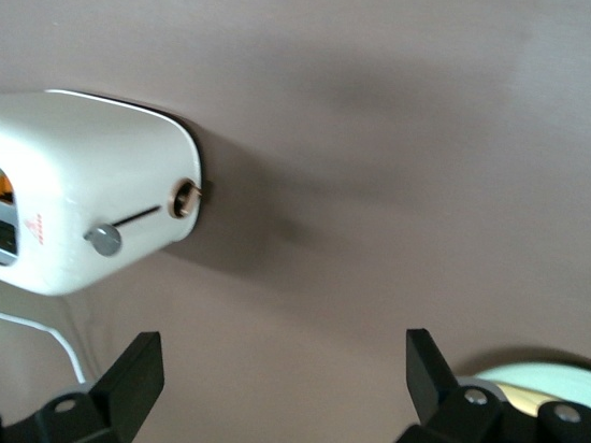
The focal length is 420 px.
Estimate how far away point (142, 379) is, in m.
0.12
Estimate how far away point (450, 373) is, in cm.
10.9
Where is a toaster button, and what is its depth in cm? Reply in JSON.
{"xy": [104, 241], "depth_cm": 29.4}
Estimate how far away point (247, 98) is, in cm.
39.0
